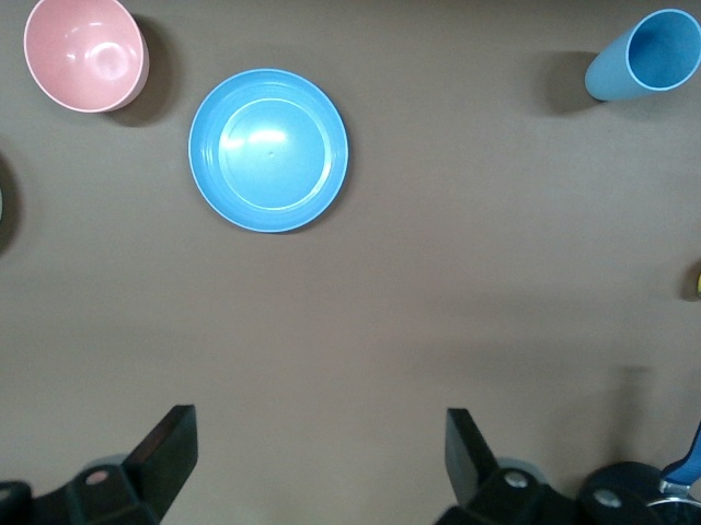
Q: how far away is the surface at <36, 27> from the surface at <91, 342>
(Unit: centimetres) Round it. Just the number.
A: 40
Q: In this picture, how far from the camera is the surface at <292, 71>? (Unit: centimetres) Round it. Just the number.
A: 54
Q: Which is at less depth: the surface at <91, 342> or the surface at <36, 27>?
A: surface at <36, 27>
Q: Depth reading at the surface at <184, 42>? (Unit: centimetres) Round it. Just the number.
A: 53
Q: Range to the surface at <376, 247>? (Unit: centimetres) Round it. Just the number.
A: 57
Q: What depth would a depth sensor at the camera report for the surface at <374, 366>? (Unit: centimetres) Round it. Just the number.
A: 59
